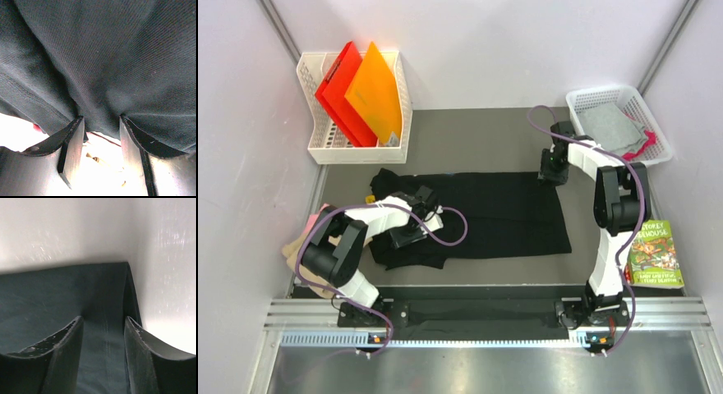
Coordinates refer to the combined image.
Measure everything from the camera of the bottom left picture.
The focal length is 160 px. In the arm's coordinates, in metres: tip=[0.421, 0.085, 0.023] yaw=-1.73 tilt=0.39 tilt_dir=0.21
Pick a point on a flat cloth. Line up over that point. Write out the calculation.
Flat cloth: at (38, 296)
Where the gripper would land: (103, 318)
Offset right in the image ~ -0.062 m
Offset up in the image ~ 0.018 m
Image right, in the arm's axes = (cos(yaw), sin(yaw)) = (cos(-1.73), sin(-1.73)) = (-0.159, -0.987)
Image up, in the arm's axes = (-sin(yaw), cos(yaw)) = (0.987, -0.159)
Move = offset right * image right + offset up * image up = -0.062 * (-0.159, -0.987) + 0.018 * (0.987, -0.159) = (0.028, 0.058) m
Goal = tip + move = (0.421, 0.085) + (0.028, 0.058) = (0.449, 0.143) m
Distance to move = sqrt(0.028**2 + 0.058**2) = 0.064 m
Lined up already (within 0.02 m)? 0.064 >= 0.02, so no
